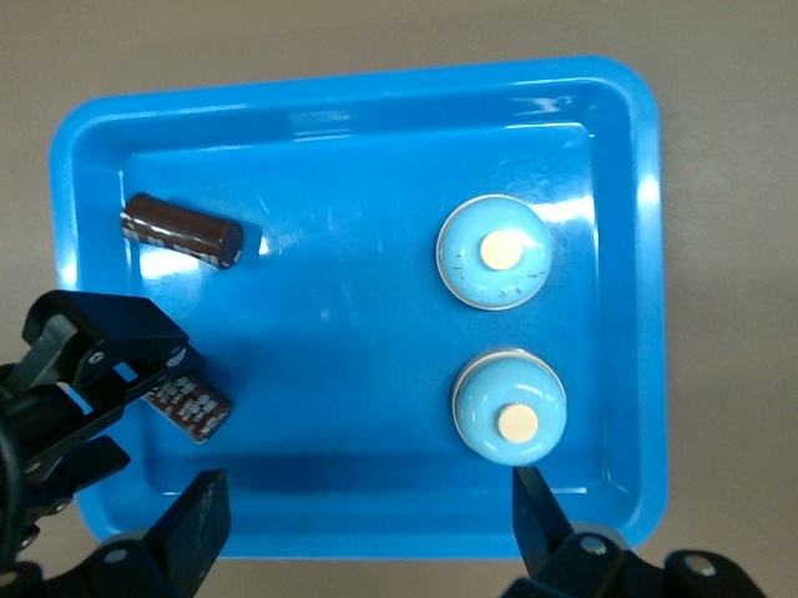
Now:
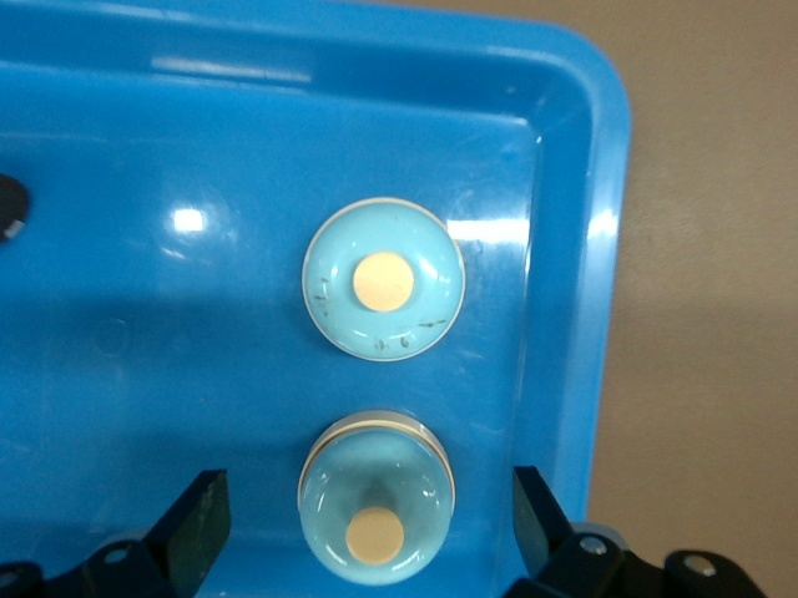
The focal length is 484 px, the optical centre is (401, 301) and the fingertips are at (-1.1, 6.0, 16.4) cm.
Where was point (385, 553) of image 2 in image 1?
[527, 434]
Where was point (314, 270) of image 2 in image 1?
[450, 250]
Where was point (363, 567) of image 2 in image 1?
[511, 448]
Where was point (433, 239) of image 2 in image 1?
[527, 217]
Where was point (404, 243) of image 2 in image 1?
[509, 223]
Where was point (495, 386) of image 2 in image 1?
[583, 321]
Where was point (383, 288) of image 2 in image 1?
[502, 253]
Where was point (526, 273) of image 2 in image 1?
[596, 234]
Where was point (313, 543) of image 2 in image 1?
[471, 441]
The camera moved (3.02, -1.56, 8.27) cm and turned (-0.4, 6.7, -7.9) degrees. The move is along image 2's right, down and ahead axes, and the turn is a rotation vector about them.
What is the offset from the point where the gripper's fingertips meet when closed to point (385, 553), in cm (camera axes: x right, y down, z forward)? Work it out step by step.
In image 1: (527, 434)
Lens distortion: small
Corrected for the turn = (527, 434) rotated by (0.4, -6.7, 7.9) degrees = (449, 439)
Disparity in y = 439 - 553 = -114 px
Pixels from centre = 439 - 301 = 138 px
Depth = (focal length * move down - pixels from centre * move ahead) / disparity = (484 * (-1.56) - 138 * 8.27) / (-114) = (-755.04 - 1141.26) / (-114) = -1896.3 / (-114) = 16.6 cm
Right of the camera = (x - centre x) * depth / focal length = (385 - 401) * 16.6 / 484 = -0.5 cm
Down from the camera = (y - centre y) * depth / focal length = (553 - 301) * 16.6 / 484 = 8.6 cm
Offset = (right, down, depth) - fingertips = (-0.5, 8.6, 16.6) - (-1.1, 6.0, 16.4) = (0.6, 2.6, 0.2) cm
Would the fingertips close on that exact spot? no
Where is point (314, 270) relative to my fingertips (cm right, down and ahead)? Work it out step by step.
In image 1: (450, 250)
Lens distortion: small
Corrected for the turn = (450, 250) rotated by (0.4, -6.7, 7.9) degrees = (400, 250)
Disparity in x = 400 - 314 = 86 px
Pixels from centre = 400 - 401 = -1 px
Depth = (focal length * move right - pixels from centre * move ahead) / disparity = (484 * 3.02 - (-1) * 8.27) / 86 = (1461.68 - (-8.27)) / 86 = 1469.95 / 86 = 17.1 cm
Right of the camera = (x - centre x) * depth / focal length = (314 - 401) * 17.1 / 484 = -3.1 cm
Down from the camera = (y - centre y) * depth / focal length = (270 - 301) * 17.1 / 484 = -1.1 cm
Offset = (right, down, depth) - fingertips = (-3.1, -1.1, 17.1) - (-1.1, 6.0, 16.4) = (-2.0, -7.1, 0.7) cm
Would the fingertips close on that exact spot? no
